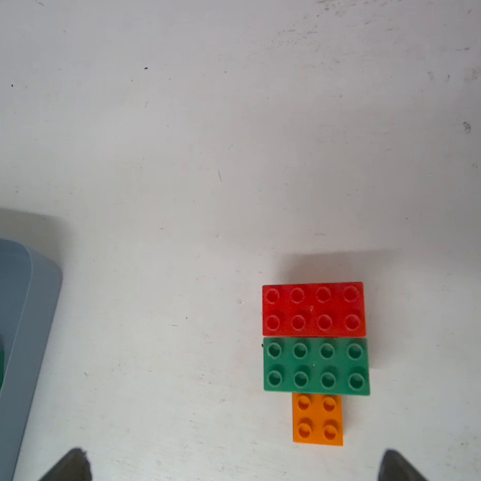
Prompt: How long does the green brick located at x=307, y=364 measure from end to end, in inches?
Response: Maybe 2.4 in.

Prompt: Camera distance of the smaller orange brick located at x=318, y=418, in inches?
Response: Somewhere near 9.0 in.

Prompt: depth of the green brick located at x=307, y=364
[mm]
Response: Approximately 217 mm.

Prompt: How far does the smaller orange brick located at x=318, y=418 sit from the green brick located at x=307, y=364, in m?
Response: roughly 0.039 m

